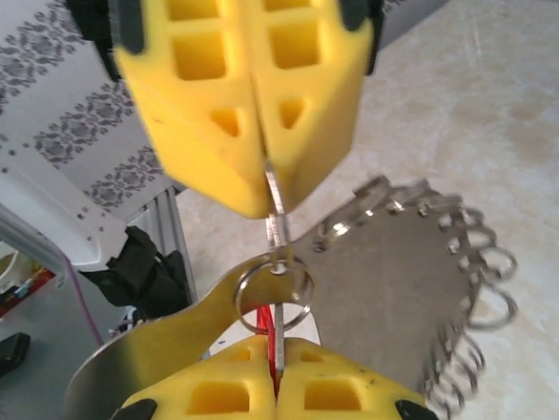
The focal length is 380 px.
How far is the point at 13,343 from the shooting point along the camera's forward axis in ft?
2.139

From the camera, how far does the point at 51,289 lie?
0.764 m

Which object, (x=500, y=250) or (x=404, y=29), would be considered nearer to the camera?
(x=500, y=250)

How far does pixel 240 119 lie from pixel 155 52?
0.84 inches

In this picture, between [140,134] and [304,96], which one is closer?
[304,96]

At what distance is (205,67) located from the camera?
0.079 meters

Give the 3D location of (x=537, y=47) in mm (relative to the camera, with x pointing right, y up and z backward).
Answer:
(369, 233, -539)

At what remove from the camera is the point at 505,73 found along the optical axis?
1.762 ft

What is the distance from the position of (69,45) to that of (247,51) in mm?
683

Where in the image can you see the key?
(276, 326)

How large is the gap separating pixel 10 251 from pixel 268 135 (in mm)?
1026

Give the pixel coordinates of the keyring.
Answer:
(400, 261)

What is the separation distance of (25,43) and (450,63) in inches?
26.96

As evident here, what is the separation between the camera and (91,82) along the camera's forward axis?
65.4 centimetres

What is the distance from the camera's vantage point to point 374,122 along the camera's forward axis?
0.610m

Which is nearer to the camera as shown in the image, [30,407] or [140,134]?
[30,407]

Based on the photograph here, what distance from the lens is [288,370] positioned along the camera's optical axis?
0.240ft

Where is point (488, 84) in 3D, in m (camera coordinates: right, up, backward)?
(0.300, 0.180, -0.539)

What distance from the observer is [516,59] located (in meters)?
0.545
